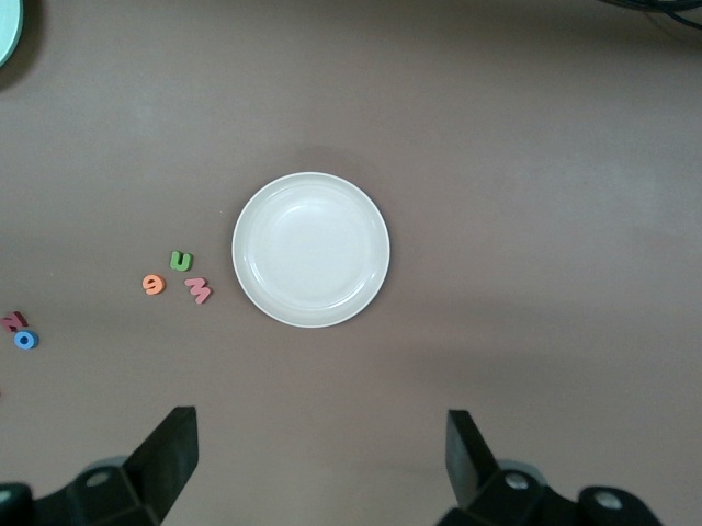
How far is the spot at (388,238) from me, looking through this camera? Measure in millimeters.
557mm
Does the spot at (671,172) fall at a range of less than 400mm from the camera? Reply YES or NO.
NO
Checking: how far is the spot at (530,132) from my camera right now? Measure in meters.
0.542m
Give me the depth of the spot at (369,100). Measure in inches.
20.9in
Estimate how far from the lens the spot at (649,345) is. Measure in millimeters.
591mm
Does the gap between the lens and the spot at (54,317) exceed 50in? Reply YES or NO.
NO
